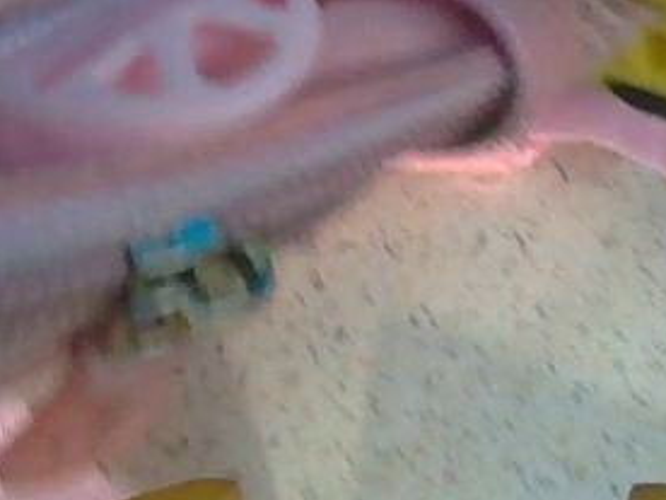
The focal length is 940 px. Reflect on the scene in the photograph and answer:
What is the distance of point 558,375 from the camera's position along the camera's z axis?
0.789 ft

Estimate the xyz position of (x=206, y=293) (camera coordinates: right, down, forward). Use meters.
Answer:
(-0.010, 0.003, 0.078)

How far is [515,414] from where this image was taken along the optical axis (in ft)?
0.754

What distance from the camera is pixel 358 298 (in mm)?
226

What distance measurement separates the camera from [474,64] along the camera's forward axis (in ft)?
0.302

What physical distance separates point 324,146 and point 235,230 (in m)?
0.012

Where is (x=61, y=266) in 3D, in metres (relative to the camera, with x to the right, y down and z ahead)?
(-0.021, 0.001, 0.077)

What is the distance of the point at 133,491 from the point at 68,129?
0.120m

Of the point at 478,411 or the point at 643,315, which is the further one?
the point at 643,315

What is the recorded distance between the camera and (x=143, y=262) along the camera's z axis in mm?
77

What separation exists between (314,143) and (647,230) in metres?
0.218

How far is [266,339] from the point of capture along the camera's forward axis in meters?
0.212

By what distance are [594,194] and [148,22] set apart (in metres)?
0.214

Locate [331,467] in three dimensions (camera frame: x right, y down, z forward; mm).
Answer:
(0, 46, 205)

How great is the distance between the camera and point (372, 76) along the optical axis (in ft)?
0.296

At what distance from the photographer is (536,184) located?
268 millimetres

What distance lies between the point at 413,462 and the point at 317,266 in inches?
1.98

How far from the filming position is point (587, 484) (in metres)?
0.229
